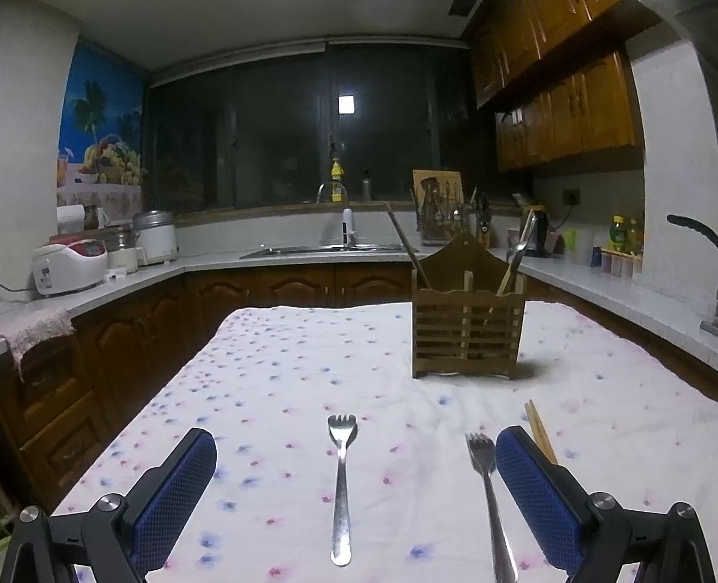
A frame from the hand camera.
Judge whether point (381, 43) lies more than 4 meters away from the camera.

Nope

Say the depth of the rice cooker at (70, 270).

The depth is 0.94 meters.

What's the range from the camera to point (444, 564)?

0.16 meters, roughly.

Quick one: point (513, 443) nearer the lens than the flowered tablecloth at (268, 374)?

Yep

